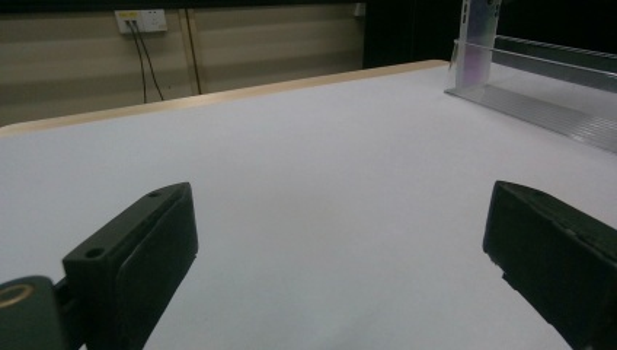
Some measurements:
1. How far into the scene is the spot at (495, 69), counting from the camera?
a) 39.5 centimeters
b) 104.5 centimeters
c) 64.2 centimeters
a
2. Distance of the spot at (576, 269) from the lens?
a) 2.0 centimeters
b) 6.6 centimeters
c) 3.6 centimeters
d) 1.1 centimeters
b
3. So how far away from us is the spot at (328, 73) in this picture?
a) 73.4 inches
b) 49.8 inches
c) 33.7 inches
a
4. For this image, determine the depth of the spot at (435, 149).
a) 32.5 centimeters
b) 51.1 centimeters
a
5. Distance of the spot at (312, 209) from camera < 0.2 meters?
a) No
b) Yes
a
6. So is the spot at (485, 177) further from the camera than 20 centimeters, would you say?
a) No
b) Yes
b
